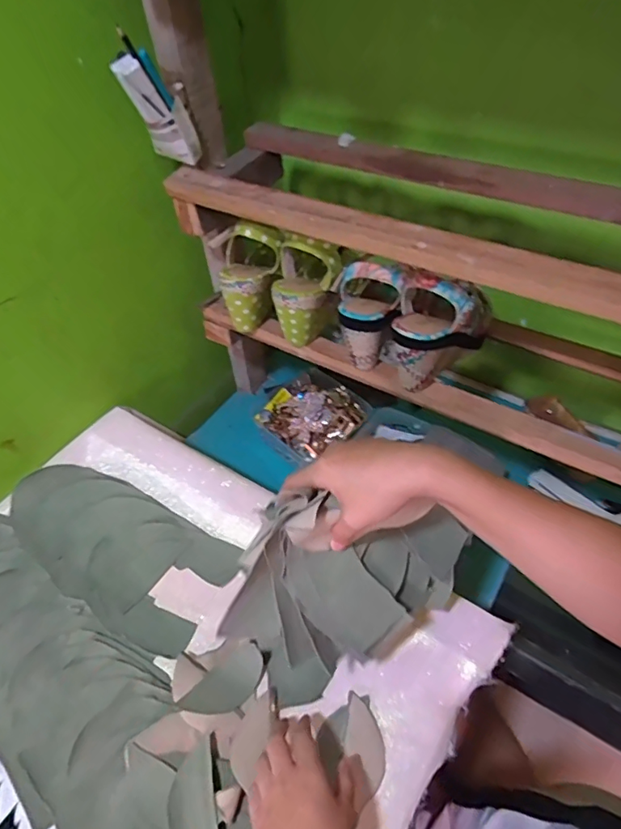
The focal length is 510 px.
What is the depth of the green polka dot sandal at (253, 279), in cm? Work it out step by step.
Edges: (261, 225), (237, 331)
Real span ≈ 14.6 cm
Span in pixels = sqrt((261 - 237)^2 + (331 - 225)^2) = 109 px
Depth = focal length * real span / span in pixels = 510 * 14.6 / 109 = 68.3 cm
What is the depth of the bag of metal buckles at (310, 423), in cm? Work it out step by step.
Edges: (279, 448), (345, 387)
Real span ≈ 15.1 cm
Span in pixels = sqrt((345 - 279)^2 + (448 - 387)^2) = 90 px
Depth = focal length * real span / span in pixels = 510 * 15.1 / 90 = 85.6 cm
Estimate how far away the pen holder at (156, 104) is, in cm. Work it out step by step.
Edges: (117, 27), (193, 166)
Real span ≈ 18.2 cm
Span in pixels = sqrt((193 - 117)^2 + (166 - 27)^2) = 158 px
Depth = focal length * real span / span in pixels = 510 * 18.2 / 158 = 58.7 cm
